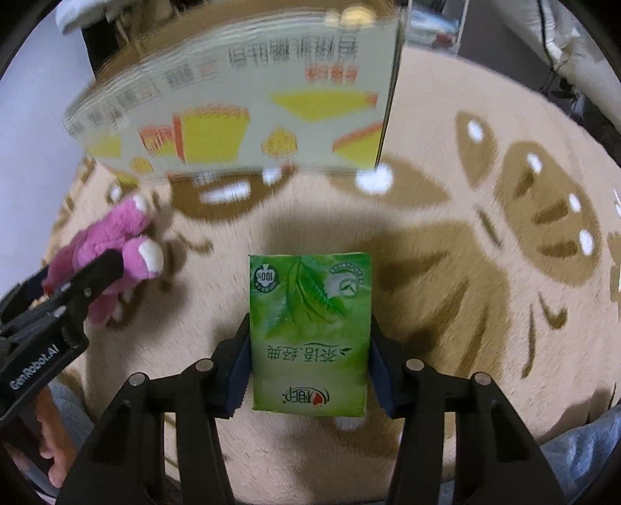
What's the grasp width for the green tissue pack at 309,304 in cm? No need to be exact. Reply in plain English. -> Around 5 cm across.
Estimate how far from the lens the cardboard box at 253,84 is. Answer in cm. No need to be exact. Reply in plain English. -> It's about 9 cm away.
Which one's nearer, the green tissue pack at 309,304 or the rug at 486,216? Reply in plain English. -> The green tissue pack.
